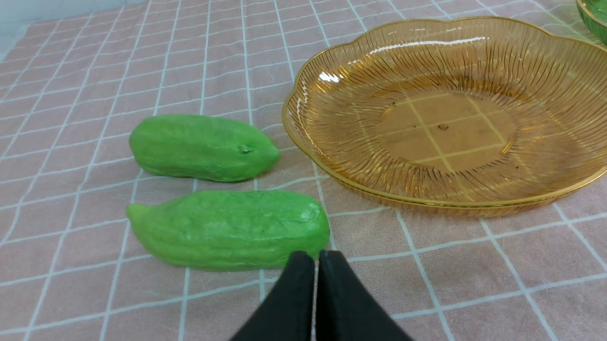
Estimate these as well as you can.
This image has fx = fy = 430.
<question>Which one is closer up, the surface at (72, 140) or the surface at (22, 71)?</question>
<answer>surface at (72, 140)</answer>
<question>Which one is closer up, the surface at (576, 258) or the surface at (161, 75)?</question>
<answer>surface at (576, 258)</answer>
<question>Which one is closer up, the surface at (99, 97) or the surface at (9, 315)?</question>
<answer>surface at (9, 315)</answer>
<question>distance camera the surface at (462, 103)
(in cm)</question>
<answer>37.5</answer>
